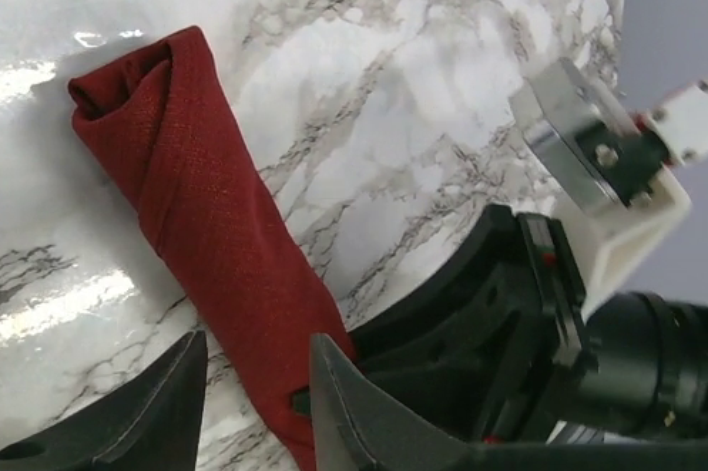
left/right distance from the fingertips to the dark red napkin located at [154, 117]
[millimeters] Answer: left: 35 mm
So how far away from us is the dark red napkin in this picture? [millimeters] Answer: 183 mm
